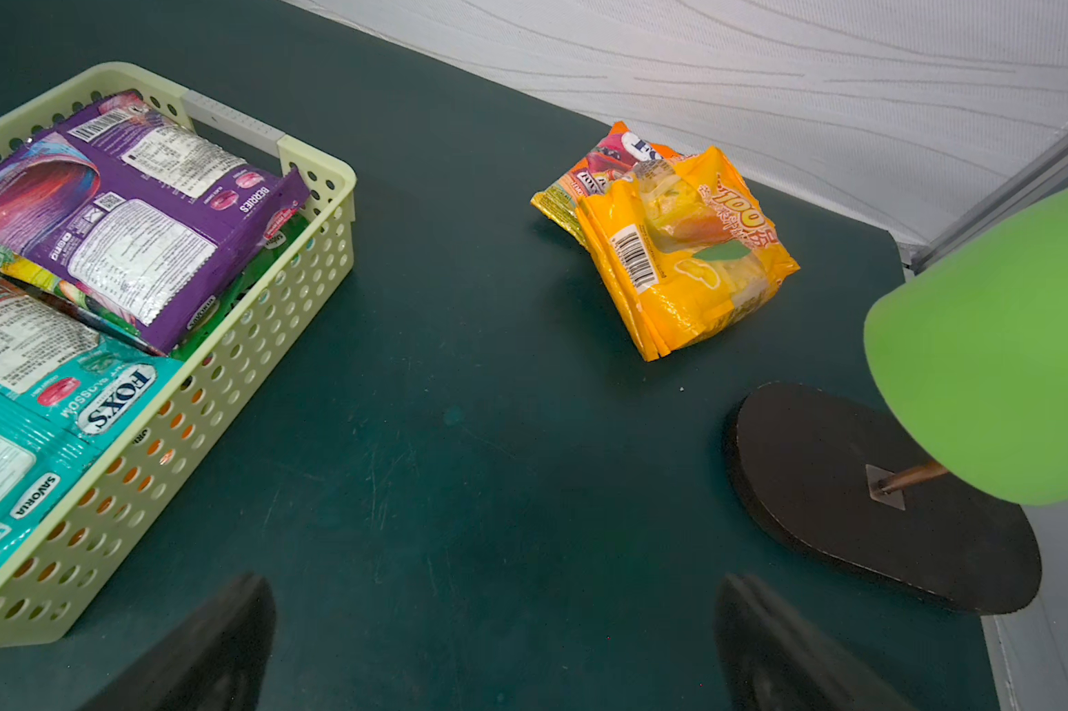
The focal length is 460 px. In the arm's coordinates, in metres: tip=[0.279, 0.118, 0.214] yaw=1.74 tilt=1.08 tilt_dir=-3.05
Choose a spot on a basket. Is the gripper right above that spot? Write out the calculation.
Basket: pixel (37, 588)
Spot straight below the gripper: (430, 657)
Offset right in the image ≈ -0.176 m
Offset up in the image ≈ 0.018 m
Image right, in the arm's axes = (cos(yaw), sin(yaw)) = (cos(1.74), sin(1.74)) = (-0.168, 0.986)
Image up, in the arm's axes = (-sin(yaw), cos(yaw)) = (-0.986, -0.168)
Move = offset right · image right + offset up · image up = -0.176 · (-0.168, 0.986) + 0.018 · (-0.986, -0.168) = (0.012, -0.177) m
New position = tip + move = (0.279, 0.118) + (0.012, -0.177) = (0.291, -0.059) m
Distance to move = √(0.012² + (-0.177)²) = 0.177 m
Lined up (within 0.02 m)? 0.177 ≥ 0.02, so no
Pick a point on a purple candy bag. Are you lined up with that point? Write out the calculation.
Purple candy bag: pixel (124, 203)
Spot straight below the gripper: (430, 657)
Offset right in the image ≈ -0.216 m
Offset up in the image ≈ 0.219 m
Image right, in the arm's axes = (cos(yaw), sin(yaw)) = (cos(1.74), sin(1.74)) = (-0.168, 0.986)
Image up, in the arm's axes = (-sin(yaw), cos(yaw)) = (-0.986, -0.168)
Move = offset right · image right + offset up · image up = -0.216 · (-0.168, 0.986) + 0.219 · (-0.986, -0.168) = (-0.180, -0.250) m
New position = tip + move = (0.279, 0.118) + (-0.180, -0.250) = (0.099, -0.132) m
Distance to move = √((-0.180)² + (-0.250)²) = 0.308 m
Lined up (within 0.02 m)? 0.308 ≥ 0.02, so no
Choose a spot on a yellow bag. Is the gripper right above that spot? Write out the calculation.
Yellow bag: pixel (689, 255)
Spot straight below the gripper: (430, 657)
Offset right in the image ≈ 0.180 m
Offset up in the image ≈ 0.249 m
Image right, in the arm's axes = (cos(yaw), sin(yaw)) = (cos(1.74), sin(1.74)) = (-0.168, 0.986)
Image up, in the arm's axes = (-sin(yaw), cos(yaw)) = (-0.986, -0.168)
Move = offset right · image right + offset up · image up = 0.180 · (-0.168, 0.986) + 0.249 · (-0.986, -0.168) = (-0.276, 0.136) m
New position = tip + move = (0.279, 0.118) + (-0.276, 0.136) = (0.003, 0.254) m
Distance to move = √((-0.276)² + 0.136²) = 0.308 m
Lined up (within 0.02 m)? 0.308 ≥ 0.02, so no
